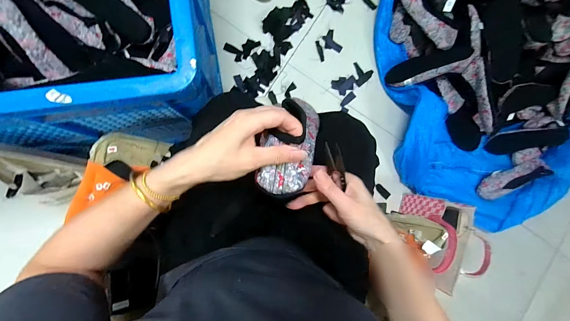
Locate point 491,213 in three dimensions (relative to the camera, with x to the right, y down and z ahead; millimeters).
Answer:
(723, 184, 926)

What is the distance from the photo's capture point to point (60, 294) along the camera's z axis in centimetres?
24.3

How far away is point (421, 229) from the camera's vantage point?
1.631 ft

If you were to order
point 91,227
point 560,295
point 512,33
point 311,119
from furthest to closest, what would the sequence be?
point 560,295 > point 512,33 > point 311,119 > point 91,227

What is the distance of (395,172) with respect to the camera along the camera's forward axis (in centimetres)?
93.4

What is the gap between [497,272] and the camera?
1065 mm

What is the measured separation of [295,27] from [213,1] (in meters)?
0.284

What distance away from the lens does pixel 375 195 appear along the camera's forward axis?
929mm

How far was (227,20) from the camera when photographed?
882 mm

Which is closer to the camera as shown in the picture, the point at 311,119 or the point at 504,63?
the point at 311,119

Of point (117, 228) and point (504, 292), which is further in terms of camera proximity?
point (504, 292)

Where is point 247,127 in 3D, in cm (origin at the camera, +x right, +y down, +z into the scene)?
(-3.8, -3.3, 26.6)

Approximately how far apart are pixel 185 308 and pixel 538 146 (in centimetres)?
131.5

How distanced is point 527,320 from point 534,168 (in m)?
0.586

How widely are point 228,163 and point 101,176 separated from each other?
11.63 inches

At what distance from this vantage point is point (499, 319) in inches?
42.19

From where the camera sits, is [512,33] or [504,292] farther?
[504,292]

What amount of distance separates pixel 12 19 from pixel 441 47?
1.087m

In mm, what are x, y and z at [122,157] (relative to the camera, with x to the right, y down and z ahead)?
(-269, -4, 437)

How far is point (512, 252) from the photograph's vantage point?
3.337 ft

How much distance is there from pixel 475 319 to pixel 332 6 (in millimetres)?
1384

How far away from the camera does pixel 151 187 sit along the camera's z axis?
0.906 ft

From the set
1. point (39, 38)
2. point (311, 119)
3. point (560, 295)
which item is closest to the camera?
point (311, 119)
